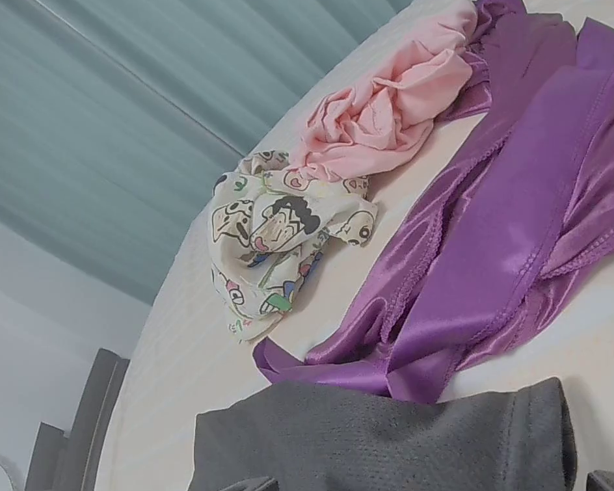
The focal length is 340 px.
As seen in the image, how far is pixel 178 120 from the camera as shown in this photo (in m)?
1.750

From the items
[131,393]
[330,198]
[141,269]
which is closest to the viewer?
[330,198]

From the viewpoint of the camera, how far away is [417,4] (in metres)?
0.832

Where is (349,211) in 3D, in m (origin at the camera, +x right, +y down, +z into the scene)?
(0.032, -0.027, 0.269)

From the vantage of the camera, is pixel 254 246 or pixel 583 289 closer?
pixel 583 289

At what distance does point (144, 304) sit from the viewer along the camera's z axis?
2719 millimetres

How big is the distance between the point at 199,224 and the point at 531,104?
1.392 m

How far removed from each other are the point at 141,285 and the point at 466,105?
2735 millimetres

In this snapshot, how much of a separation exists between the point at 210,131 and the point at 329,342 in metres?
1.775

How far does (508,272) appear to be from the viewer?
121 millimetres

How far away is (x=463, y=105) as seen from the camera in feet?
0.867

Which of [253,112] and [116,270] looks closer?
[253,112]

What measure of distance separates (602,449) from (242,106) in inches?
71.49

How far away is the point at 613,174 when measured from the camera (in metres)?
0.097

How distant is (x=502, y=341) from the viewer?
0.118m

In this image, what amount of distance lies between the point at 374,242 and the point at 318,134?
109 millimetres

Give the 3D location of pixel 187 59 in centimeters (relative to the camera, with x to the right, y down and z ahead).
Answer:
(-58.5, -85.2, 154.7)

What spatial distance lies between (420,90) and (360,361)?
21.7 cm

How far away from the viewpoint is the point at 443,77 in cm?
24.4

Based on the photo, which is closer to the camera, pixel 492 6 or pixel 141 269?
pixel 492 6

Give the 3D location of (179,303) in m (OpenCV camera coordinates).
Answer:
(-0.310, 0.128, 0.824)

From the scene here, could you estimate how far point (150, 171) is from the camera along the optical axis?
6.408 ft

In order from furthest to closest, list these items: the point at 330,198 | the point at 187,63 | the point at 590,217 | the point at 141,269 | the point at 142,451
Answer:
the point at 141,269 → the point at 187,63 → the point at 142,451 → the point at 330,198 → the point at 590,217
